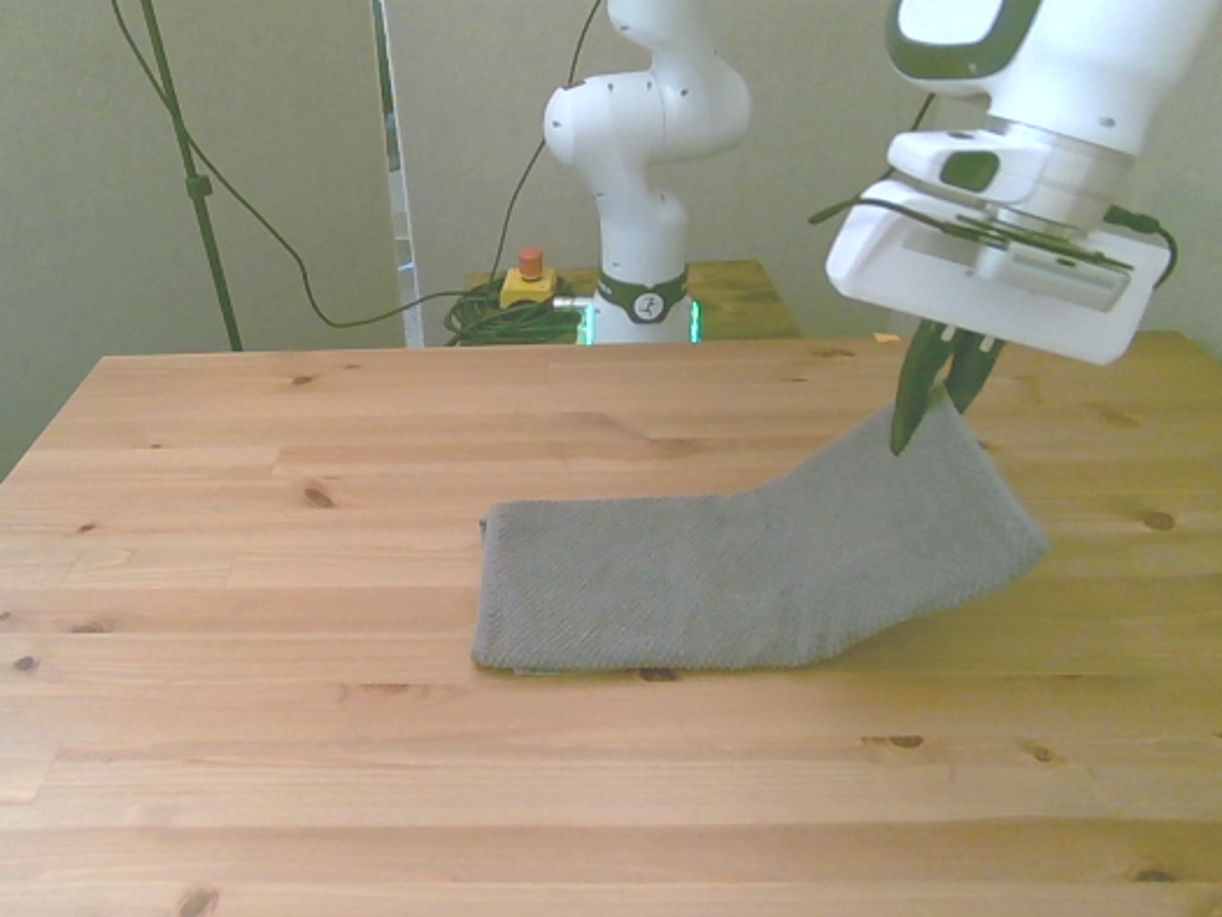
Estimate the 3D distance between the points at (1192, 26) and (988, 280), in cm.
16.2
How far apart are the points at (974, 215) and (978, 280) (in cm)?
4.7
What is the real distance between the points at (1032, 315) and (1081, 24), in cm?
17.1
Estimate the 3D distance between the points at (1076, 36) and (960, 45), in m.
0.062
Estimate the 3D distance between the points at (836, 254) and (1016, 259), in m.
0.107
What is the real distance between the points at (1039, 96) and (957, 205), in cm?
7.1
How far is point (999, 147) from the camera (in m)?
0.521
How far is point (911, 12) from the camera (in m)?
0.568
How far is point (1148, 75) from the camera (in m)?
0.489
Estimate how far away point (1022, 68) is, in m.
0.524
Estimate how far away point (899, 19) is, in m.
0.575
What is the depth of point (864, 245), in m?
0.555
